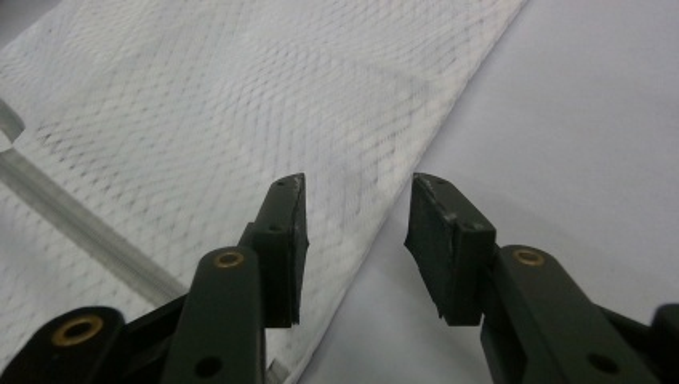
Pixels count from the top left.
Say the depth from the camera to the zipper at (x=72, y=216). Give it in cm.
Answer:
16.2 centimeters.
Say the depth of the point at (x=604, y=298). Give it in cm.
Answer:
10.8 centimeters.
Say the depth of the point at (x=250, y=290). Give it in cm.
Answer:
6.3 centimeters.
